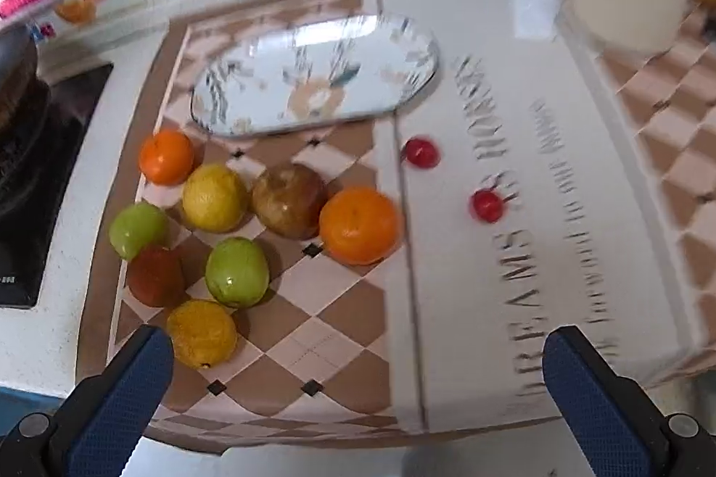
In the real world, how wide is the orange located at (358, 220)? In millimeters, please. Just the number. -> 63
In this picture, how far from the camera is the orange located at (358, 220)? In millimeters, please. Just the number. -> 349
